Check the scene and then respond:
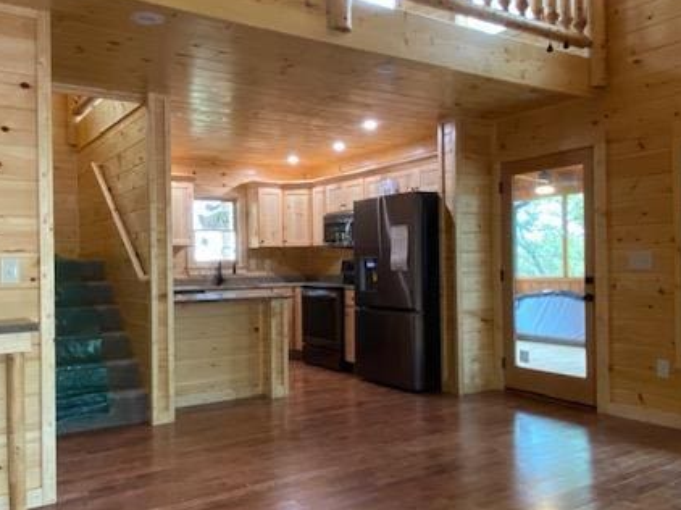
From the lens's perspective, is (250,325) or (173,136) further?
(173,136)

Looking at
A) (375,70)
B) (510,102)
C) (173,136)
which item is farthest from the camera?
(173,136)

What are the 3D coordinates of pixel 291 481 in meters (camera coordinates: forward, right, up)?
(3.29, -0.26, -1.19)

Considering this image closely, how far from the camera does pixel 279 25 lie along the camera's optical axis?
3250mm

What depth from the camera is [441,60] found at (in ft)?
12.7

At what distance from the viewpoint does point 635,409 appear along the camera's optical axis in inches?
178

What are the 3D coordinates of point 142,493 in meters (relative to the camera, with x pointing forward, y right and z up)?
(3.14, -1.00, -1.20)

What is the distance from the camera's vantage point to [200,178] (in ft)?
25.7

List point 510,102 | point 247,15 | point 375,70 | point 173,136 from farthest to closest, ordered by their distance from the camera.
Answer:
point 173,136 → point 510,102 → point 375,70 → point 247,15

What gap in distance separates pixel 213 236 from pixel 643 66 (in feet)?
17.4

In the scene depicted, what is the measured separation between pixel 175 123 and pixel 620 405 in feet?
14.5

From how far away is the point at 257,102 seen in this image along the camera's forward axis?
16.0 ft

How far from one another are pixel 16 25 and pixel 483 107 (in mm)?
3397

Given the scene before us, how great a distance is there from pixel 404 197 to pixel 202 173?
10.6 feet

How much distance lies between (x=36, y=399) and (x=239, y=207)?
5316mm

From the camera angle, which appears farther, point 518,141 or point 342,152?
point 342,152

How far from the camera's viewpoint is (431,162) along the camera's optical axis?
6.32 metres

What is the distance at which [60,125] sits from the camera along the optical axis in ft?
21.9

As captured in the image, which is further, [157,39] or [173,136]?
[173,136]

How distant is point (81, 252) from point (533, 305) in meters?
4.48

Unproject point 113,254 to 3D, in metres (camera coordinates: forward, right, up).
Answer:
(5.46, -1.98, 0.01)

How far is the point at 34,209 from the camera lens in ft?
9.92

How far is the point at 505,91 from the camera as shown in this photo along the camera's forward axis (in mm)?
4555
